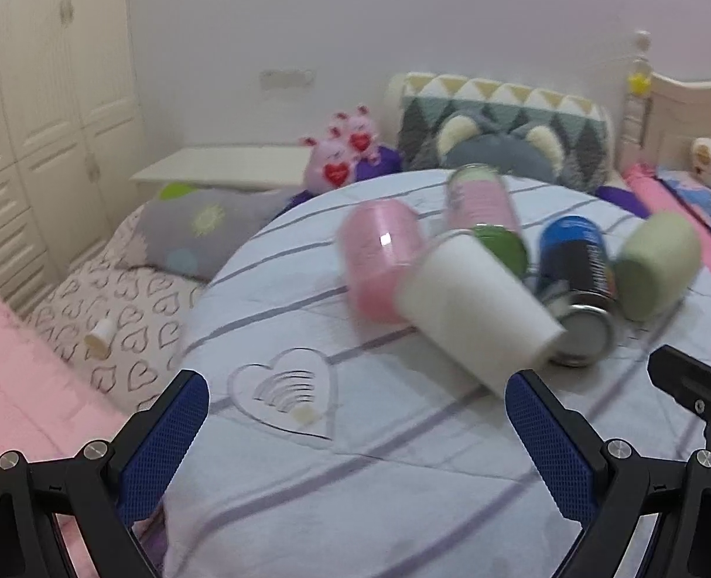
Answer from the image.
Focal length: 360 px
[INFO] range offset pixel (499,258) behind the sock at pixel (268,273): Sock not found
[INFO] camera range to the pale green cup: 20 cm
[INFO] pixel (379,481) vs pixel (119,42) nearer camera: Pixel (379,481)
[INFO] distance from camera to the pink-labelled can at pixel (480,203): 26 cm
[INFO] distance from camera to pixel (80,364): 71 cm
[INFO] pixel of the white cup: (477,311)
[INFO] pale blue striped quilt position in the image: (363,499)
